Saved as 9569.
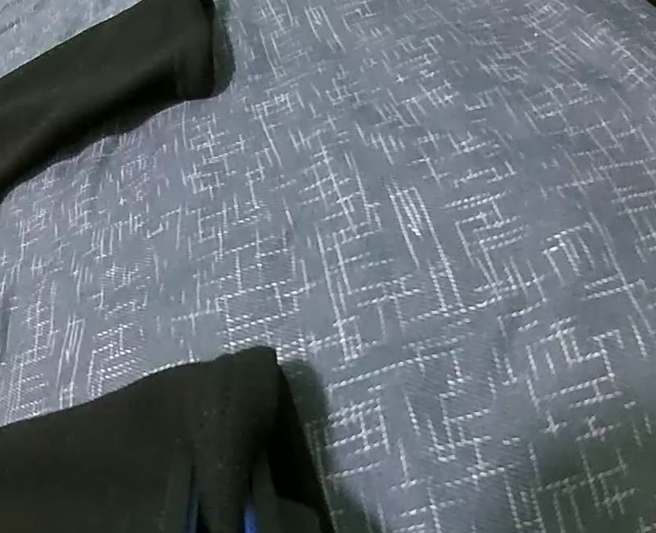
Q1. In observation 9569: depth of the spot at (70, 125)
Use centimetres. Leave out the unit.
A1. 23.9

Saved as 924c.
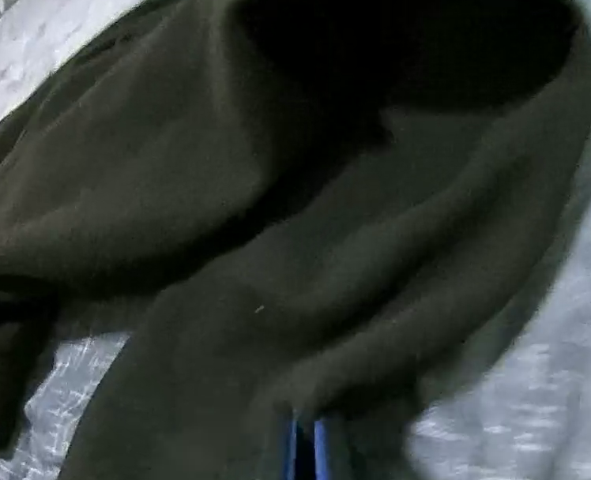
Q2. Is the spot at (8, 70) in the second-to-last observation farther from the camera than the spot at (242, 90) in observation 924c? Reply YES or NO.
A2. YES.

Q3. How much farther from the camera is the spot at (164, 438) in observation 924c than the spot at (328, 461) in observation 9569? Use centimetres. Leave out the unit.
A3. 2.2

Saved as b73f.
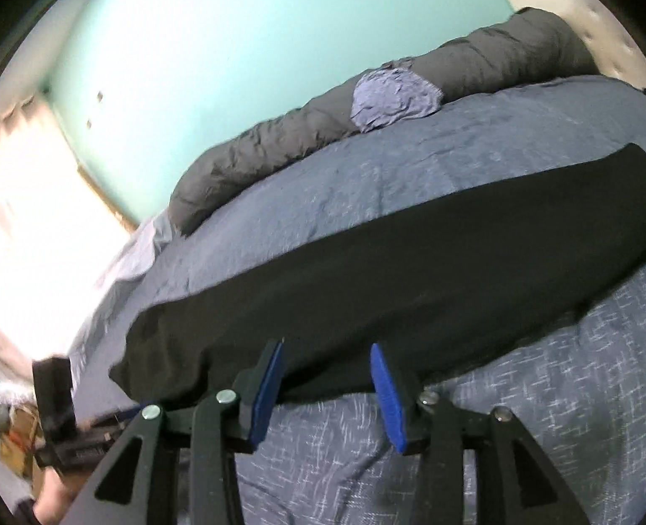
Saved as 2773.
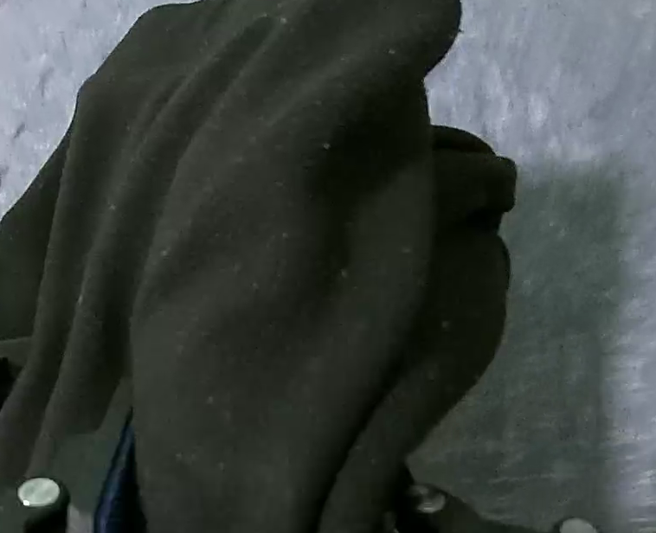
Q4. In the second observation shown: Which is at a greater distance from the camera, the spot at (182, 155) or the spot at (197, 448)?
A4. spot at (182, 155)

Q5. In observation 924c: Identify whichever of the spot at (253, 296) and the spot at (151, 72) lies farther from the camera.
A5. spot at (151, 72)

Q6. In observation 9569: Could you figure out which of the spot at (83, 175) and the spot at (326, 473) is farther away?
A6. spot at (83, 175)

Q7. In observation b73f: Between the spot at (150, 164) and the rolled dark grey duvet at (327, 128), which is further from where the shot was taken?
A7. spot at (150, 164)

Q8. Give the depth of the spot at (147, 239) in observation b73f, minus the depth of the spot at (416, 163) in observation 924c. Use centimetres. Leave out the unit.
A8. 97.4

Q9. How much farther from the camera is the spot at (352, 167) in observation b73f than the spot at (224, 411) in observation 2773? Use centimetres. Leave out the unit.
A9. 45.3

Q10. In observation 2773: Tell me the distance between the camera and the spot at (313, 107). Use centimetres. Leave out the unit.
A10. 8.8

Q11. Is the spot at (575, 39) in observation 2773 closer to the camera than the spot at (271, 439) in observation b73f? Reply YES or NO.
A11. NO.

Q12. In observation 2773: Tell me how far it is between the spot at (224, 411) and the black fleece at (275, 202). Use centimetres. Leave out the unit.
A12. 3.4

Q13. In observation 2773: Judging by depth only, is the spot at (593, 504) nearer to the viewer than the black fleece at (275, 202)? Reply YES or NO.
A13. NO.

